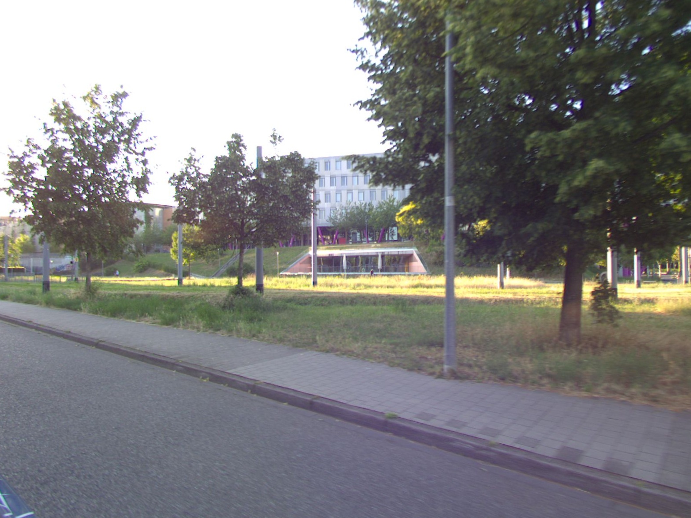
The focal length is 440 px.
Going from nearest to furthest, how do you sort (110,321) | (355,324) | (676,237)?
(676,237), (355,324), (110,321)

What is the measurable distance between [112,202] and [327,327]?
35.7ft

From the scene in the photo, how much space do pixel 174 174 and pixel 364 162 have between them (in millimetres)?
9562

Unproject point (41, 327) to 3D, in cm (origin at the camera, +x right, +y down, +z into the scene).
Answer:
(-788, 172, 1133)

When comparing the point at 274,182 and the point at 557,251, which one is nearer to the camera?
the point at 557,251

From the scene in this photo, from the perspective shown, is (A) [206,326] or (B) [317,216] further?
(B) [317,216]

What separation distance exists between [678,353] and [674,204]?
2.32 meters

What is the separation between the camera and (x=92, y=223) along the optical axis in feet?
52.9

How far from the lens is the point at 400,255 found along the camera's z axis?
7573 cm

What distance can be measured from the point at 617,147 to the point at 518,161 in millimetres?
1197

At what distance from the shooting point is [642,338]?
6.75 metres

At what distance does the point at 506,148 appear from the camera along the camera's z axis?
20.3 feet

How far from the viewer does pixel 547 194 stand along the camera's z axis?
678cm

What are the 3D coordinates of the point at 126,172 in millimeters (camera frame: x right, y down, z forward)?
(-9251, -3541, 18493)

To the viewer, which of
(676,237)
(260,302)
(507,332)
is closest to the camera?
(676,237)

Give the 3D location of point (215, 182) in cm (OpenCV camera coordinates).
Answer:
(-422, -243, 1424)

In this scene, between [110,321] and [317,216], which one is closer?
[110,321]

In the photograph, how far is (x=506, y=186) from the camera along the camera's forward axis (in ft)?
20.1

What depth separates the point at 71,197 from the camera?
17730mm

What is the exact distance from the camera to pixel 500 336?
8.71 metres

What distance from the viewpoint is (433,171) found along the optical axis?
6717 mm

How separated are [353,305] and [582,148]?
517 inches

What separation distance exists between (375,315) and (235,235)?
209 inches
